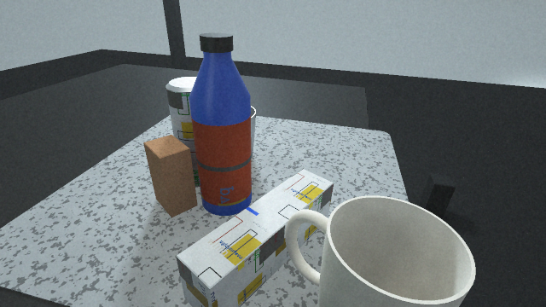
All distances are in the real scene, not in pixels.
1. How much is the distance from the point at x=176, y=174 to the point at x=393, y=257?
0.222 m
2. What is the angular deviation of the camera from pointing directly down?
60 degrees
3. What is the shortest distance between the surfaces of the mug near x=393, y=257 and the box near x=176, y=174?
0.136 m
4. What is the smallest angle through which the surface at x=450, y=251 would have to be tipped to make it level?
90 degrees
